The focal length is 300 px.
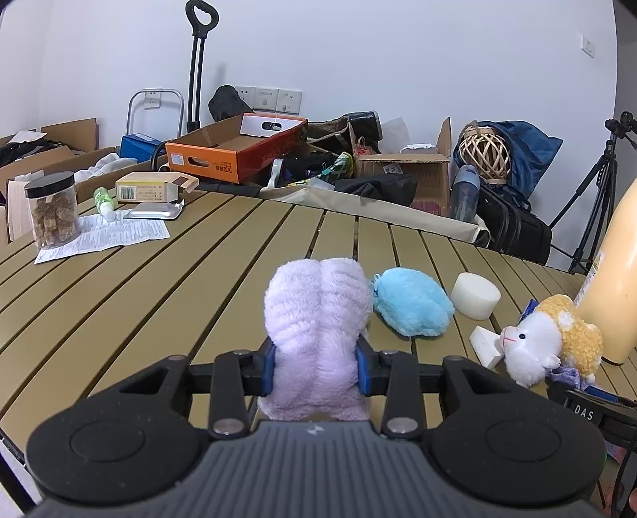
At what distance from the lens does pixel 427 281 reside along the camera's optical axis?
0.292m

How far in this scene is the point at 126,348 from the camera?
0.200 m

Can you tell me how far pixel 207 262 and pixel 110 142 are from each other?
1.253 metres

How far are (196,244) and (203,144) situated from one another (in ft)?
1.609

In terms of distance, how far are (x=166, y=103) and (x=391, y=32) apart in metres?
0.918

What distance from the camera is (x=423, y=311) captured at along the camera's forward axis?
25.7 cm

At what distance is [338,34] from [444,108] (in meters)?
0.459

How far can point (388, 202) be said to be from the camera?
22.39 inches

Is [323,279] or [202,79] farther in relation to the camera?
[202,79]

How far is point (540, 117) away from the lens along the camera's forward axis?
2.667 feet

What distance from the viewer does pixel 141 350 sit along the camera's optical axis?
202mm

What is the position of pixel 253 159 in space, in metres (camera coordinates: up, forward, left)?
(0.230, 0.605, 0.137)

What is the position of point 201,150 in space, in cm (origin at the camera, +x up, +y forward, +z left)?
(25.0, 57.5, 24.9)

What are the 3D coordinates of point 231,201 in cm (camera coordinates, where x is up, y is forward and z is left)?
(12.1, 53.2, 16.1)

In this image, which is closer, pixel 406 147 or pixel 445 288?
pixel 445 288

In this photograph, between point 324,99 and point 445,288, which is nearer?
point 445,288

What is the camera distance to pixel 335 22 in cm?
79.5

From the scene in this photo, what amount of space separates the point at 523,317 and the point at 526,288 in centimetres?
14.3

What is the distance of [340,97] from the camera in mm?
930

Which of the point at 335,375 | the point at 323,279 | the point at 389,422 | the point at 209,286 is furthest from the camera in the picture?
the point at 209,286

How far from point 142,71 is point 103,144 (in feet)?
1.332

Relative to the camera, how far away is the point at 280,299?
0.138m

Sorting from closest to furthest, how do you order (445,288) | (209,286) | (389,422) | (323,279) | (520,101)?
1. (389,422)
2. (323,279)
3. (209,286)
4. (445,288)
5. (520,101)
